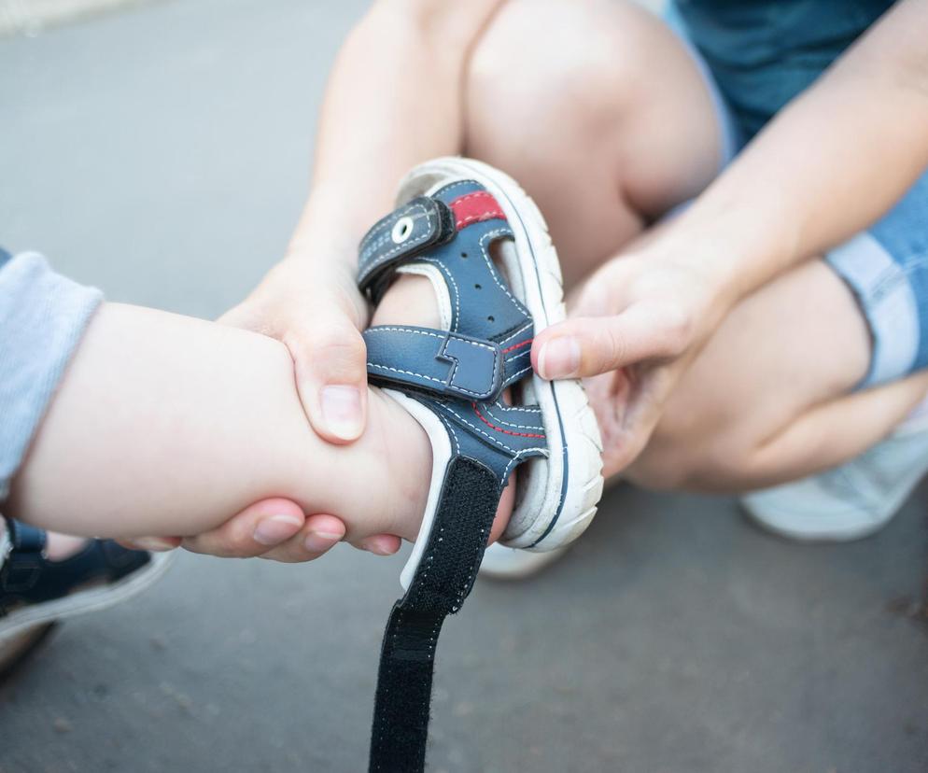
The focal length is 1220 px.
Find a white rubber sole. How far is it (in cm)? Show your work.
Position in the image: (552, 398)
Edges: (487, 165), (577, 535)
Apparent span = sqrt((577 - 487)**2 + (535 - 165)**2) = 381 px
Actual span ~ 14.1 cm
Distance from the camera = focal length * actual span / apparent span = 1220 * 14.1 / 381 = 45.1 cm
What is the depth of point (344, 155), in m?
0.539
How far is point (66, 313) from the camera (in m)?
0.405
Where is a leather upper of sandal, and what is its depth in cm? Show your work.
Position in the image: (467, 320)
Edges: (419, 197), (500, 488)
Apparent span = sqrt((500 - 419)**2 + (488 - 197)**2) = 302 px
Actual span ~ 11.4 cm
Distance from the camera = focal length * actual span / apparent span = 1220 * 11.4 / 302 = 46.1 cm
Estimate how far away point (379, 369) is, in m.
0.450
